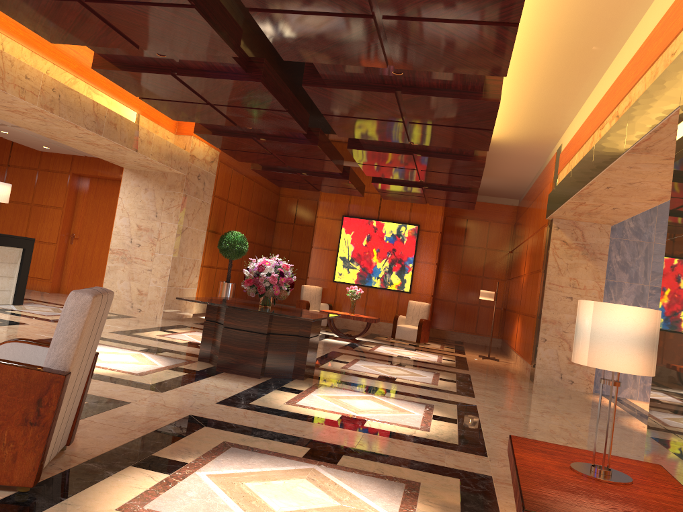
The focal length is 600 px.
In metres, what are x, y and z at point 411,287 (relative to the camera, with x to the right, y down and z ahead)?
(1.76, 0.78, 14.94)

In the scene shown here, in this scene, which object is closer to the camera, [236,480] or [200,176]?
[236,480]

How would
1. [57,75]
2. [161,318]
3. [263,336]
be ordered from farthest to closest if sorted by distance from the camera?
[161,318] > [57,75] > [263,336]

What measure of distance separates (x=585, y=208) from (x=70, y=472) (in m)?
7.55

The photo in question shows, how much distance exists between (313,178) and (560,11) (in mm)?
7470

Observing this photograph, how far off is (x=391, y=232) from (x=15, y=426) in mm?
12650

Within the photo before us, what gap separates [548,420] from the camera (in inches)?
264

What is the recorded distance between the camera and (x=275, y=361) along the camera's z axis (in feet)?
22.4

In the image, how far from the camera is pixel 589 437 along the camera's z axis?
608 centimetres

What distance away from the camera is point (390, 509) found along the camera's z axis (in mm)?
3323

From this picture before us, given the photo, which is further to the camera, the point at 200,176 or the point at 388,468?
the point at 200,176

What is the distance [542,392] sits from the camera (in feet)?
29.1

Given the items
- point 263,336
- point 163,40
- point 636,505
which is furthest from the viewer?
point 263,336

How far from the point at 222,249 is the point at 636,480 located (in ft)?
37.0

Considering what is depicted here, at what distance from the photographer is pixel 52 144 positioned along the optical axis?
1117 centimetres

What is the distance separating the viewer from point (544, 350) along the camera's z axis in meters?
9.79

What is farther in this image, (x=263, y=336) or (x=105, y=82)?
(x=105, y=82)

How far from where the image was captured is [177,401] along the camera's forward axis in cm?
504

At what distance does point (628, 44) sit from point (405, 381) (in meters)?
4.80

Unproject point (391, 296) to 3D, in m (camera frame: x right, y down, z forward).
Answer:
(1.26, 1.02, 15.02)

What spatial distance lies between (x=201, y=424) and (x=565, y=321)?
709 cm

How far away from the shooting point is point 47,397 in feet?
9.27

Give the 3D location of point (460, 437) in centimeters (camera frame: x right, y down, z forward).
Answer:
(104, 158, 528)
